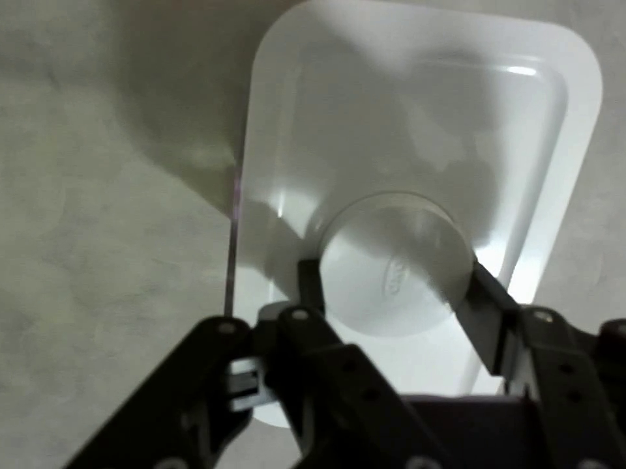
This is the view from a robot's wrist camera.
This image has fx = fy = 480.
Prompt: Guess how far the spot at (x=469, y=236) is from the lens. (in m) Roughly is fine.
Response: 0.16 m

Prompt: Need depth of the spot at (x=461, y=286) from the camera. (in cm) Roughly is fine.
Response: 16 cm

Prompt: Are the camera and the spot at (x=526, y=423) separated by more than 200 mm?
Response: no

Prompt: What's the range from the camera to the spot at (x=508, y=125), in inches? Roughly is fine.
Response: 6 in

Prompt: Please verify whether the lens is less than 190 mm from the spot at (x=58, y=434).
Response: no

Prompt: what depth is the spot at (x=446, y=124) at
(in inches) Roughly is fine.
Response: 6 in

